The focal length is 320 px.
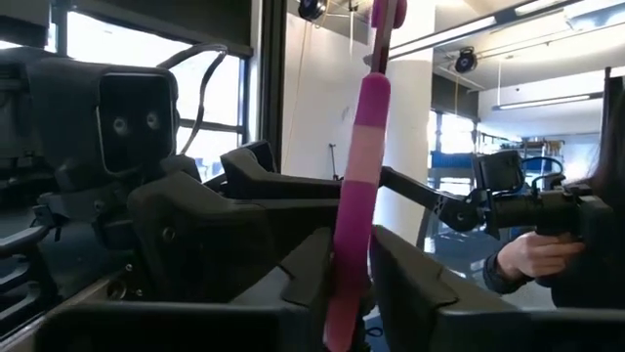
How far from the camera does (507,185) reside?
40.8 cm

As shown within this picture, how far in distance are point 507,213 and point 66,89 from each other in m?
0.437

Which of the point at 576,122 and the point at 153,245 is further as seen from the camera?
the point at 576,122

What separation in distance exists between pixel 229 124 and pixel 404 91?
1768mm

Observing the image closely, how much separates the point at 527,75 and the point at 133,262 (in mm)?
5043

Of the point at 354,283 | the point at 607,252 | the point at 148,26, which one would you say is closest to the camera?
the point at 354,283

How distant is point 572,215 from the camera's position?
0.379 metres

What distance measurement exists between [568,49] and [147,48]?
179.16 inches

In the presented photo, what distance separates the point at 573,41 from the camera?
3661 mm

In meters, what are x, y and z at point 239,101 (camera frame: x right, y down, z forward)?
(-0.782, -0.805, 3.264)

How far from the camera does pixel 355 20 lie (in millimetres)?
3491

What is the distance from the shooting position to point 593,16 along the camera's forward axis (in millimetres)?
2775

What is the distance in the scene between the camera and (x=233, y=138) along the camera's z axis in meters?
3.248

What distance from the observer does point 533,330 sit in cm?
3.6

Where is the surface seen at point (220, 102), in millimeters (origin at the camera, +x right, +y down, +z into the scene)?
(-952, -769, 3155)

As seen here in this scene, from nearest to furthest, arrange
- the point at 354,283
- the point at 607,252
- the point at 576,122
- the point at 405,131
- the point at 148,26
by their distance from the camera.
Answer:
the point at 354,283
the point at 607,252
the point at 148,26
the point at 405,131
the point at 576,122

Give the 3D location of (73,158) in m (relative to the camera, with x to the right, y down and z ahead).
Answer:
(-0.102, -0.009, 0.132)

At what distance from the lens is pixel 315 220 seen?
12.5 centimetres

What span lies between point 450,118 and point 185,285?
4.800 m

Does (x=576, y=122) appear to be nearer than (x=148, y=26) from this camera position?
No

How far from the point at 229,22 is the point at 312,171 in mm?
1634

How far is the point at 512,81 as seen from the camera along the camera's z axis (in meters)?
4.201

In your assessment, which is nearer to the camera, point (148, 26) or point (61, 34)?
point (61, 34)
